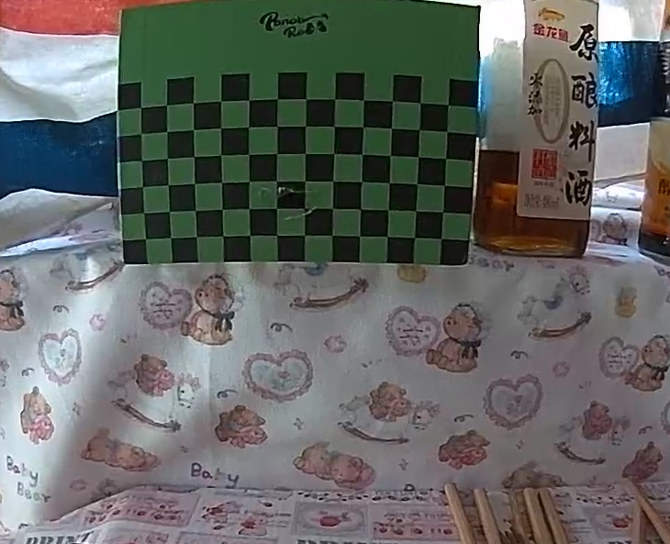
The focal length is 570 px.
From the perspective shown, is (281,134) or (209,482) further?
(209,482)

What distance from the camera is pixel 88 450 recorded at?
0.304 metres

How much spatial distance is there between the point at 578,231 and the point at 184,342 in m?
0.237

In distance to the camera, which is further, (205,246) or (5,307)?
(5,307)

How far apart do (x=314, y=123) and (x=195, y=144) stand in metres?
0.056

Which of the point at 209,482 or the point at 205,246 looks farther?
the point at 209,482

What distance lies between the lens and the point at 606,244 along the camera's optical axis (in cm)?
38.5

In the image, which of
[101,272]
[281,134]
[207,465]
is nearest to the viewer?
[281,134]

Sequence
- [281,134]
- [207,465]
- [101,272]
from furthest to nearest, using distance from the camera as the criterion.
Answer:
[207,465]
[101,272]
[281,134]

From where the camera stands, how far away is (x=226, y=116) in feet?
0.844

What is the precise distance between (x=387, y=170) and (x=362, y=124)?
25 mm

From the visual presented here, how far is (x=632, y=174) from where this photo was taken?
380 mm

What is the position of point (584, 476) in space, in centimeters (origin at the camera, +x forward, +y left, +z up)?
(31.9, -16.1, -12.6)

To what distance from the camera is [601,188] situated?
1.331 feet

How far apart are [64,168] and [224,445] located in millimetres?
202

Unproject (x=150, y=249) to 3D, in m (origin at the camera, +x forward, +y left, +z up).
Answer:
(0.272, 0.092, 0.014)

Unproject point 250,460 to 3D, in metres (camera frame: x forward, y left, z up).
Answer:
(0.320, 0.051, -0.112)

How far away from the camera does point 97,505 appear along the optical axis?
304mm

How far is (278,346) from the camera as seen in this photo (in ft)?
0.960

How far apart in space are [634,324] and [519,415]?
0.300ft

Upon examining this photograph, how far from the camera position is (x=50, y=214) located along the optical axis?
0.341m

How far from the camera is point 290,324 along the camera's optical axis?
29.3 centimetres

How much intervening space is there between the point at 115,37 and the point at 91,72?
0.088ft
